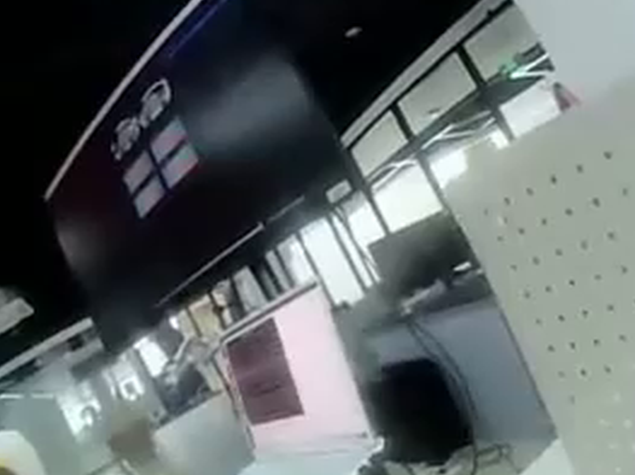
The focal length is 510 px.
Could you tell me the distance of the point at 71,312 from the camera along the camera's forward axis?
5.593m

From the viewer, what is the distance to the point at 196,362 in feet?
15.238

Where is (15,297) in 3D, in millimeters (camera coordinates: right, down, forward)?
(-3239, 495, 4758)

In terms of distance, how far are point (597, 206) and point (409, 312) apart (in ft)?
8.821

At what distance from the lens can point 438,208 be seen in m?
4.911

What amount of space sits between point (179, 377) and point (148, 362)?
4.055 feet

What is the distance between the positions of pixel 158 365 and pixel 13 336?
1.860 m

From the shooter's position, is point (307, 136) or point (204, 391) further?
point (204, 391)

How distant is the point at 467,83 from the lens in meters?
4.068

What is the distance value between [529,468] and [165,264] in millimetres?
592

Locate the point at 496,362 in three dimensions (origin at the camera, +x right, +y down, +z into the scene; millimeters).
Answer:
(946, 653, 2533)

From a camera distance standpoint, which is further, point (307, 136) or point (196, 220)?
point (196, 220)

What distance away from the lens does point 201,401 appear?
433.6cm

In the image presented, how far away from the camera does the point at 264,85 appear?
0.584m

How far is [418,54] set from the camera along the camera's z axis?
412.7cm

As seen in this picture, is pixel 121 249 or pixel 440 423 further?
pixel 440 423

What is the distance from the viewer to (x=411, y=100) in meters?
4.683

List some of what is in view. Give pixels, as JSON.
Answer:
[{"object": "open laptop", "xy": [271, 459]}]
